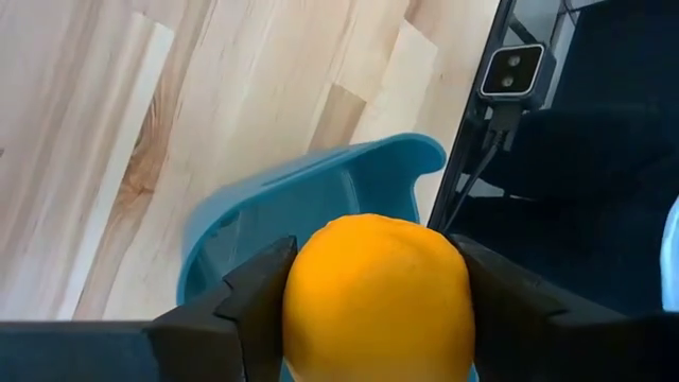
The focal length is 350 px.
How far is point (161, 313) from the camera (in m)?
0.191
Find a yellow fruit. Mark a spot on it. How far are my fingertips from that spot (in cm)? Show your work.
Where the fingertips would meet: pixel (373, 254), depth ≈ 11.0 cm
Yellow fruit: pixel (378, 314), depth ≈ 7.5 cm
Ahead = object depth - fingertip depth = 7.5 - 11.0 = -3.5 cm
Right of the fingertips ≈ -0.2 cm
Down from the fingertips ≈ 0.7 cm
Distance = √(ahead² + right² + down²) = √((-3.5)² + (-0.2)² + 0.7²) = 3.6 cm
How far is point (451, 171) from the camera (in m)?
0.303
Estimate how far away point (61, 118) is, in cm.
15.4
